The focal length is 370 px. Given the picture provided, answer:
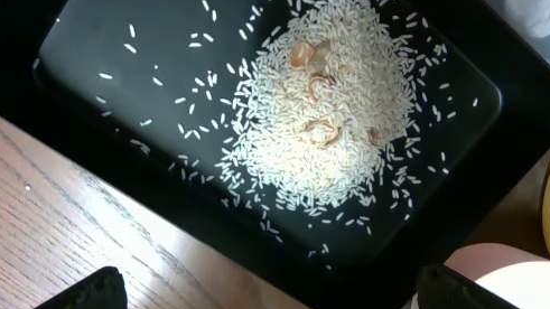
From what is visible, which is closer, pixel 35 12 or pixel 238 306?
pixel 35 12

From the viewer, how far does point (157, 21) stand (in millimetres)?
205

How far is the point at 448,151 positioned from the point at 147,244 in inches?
8.32

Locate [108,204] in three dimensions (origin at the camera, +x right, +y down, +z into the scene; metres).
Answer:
(-0.109, 0.032, 0.234)

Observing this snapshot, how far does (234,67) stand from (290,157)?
0.065 m

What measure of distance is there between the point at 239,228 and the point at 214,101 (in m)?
0.084

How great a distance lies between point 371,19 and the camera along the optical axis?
0.704 feet

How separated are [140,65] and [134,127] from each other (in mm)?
37

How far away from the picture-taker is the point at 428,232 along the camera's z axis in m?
0.240

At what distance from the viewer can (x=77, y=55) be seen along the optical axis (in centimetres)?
20.6

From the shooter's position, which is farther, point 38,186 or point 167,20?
point 38,186

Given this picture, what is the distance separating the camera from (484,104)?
237mm

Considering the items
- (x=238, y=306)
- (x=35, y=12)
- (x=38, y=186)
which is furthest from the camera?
(x=238, y=306)

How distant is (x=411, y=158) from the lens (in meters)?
0.242

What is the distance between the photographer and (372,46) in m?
0.217

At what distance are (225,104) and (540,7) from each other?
0.183 m

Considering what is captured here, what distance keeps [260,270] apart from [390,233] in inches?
3.92

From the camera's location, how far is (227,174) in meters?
0.232

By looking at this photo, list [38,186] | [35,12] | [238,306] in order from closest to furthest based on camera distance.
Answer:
[35,12] → [38,186] → [238,306]

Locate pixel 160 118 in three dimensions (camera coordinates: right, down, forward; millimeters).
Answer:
(-69, -22, 219)

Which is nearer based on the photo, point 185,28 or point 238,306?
point 185,28

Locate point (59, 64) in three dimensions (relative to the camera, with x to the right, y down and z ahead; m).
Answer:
(-0.124, -0.052, 0.206)

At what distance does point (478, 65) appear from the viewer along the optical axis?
22.7 centimetres
